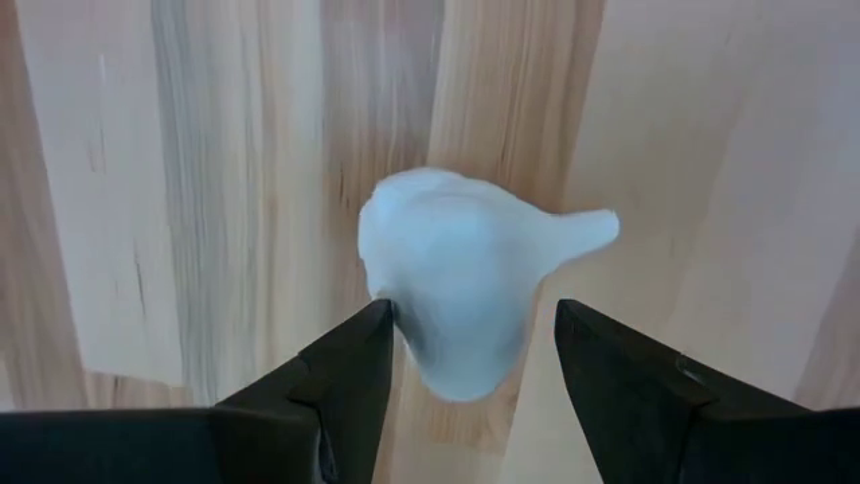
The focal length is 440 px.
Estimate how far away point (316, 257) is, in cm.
15.2
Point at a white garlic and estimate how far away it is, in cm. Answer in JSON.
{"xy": [462, 296], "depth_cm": 10.9}
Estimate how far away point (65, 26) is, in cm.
13.4
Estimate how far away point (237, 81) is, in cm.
13.5
